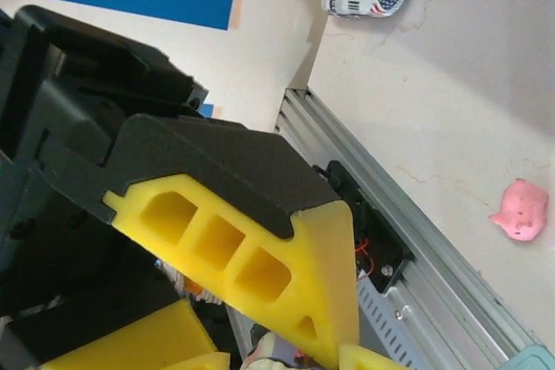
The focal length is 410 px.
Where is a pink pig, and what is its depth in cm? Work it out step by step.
Pixel: (522, 217)
Edges: (509, 236), (536, 186)
Apparent span = sqrt((536 - 509)^2 + (236 - 186)^2) = 57 px
True span: about 4.2 cm
Depth = focal length * true span / apparent span = 410 * 4.2 / 57 = 30.2 cm
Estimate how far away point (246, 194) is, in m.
0.08
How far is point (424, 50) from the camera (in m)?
0.43
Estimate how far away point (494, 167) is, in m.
0.36
